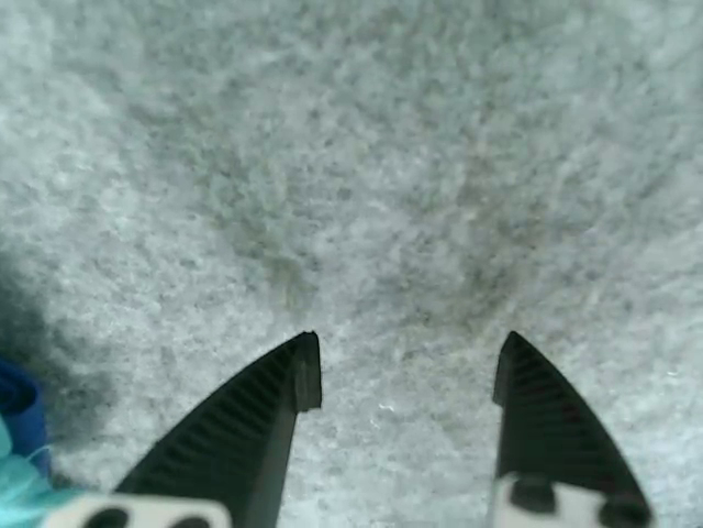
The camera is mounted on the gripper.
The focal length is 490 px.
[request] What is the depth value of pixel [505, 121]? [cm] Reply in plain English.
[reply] That's 9.9cm.
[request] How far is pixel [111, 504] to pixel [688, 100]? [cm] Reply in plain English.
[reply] Just about 12.6cm.
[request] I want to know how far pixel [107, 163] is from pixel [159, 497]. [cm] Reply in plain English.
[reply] Just about 6.3cm.
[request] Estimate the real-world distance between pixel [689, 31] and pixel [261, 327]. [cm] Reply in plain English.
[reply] I'd say 11.1cm.
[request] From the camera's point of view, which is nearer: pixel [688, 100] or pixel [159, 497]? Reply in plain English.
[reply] Pretty sure it's pixel [159, 497].
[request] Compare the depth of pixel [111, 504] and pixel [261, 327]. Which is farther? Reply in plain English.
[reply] Farther: pixel [261, 327]
